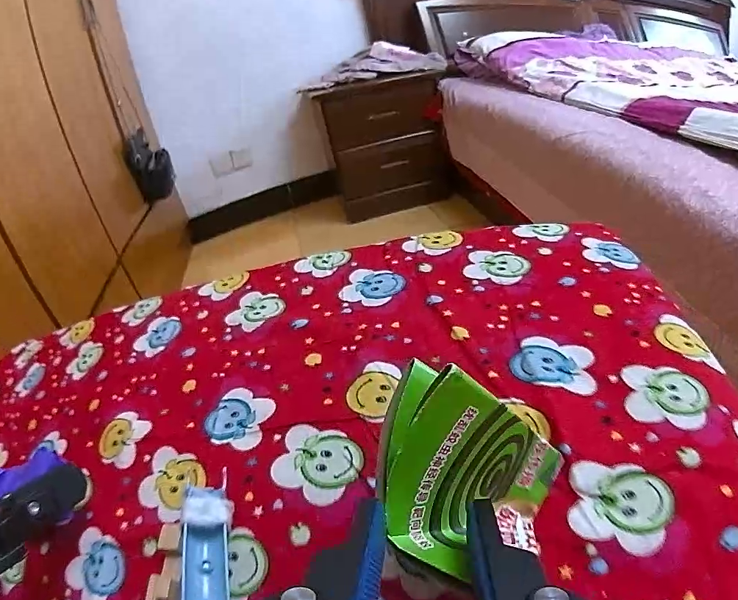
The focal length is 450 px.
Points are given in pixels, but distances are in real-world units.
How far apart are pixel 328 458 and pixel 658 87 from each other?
1.418 metres

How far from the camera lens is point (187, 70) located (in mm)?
1539

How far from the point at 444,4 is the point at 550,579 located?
1912mm

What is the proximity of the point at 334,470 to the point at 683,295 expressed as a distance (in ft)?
2.255

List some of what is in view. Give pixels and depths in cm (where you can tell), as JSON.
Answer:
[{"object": "purple bag", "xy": [25, 473]}, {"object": "green mosquito-coil box", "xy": [462, 451], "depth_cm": 11.4}]

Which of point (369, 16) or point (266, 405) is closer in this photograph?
point (266, 405)

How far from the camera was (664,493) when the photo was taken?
4.75 inches

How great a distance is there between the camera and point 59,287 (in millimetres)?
765

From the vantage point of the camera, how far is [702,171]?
2.006 feet

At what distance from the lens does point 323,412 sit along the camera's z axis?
194mm

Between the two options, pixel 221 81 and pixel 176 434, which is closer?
pixel 176 434

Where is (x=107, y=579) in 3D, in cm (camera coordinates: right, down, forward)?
(-11.9, 11.0, 14.4)

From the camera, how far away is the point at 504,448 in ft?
0.379

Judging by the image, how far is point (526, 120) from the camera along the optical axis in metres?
1.019

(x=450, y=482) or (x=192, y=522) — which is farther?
(x=192, y=522)

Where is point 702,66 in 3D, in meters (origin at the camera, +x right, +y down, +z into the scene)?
(1.274, -1.063, 1.316)

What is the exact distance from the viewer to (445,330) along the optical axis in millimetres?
220

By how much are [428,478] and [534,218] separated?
1098 millimetres
